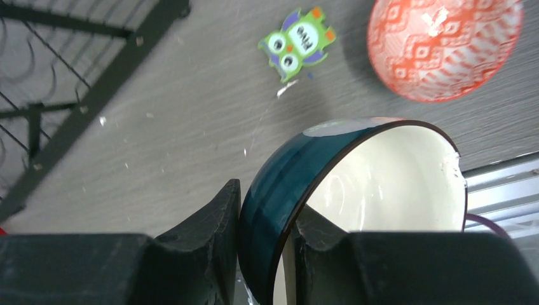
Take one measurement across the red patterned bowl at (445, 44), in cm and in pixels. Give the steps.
True span: about 11.5 cm
Opposite edges: (368, 51), (511, 51)
Span in pixels = 511 - 368 = 143 px
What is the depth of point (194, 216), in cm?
9.5
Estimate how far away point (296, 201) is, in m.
0.101
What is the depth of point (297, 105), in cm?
30.7
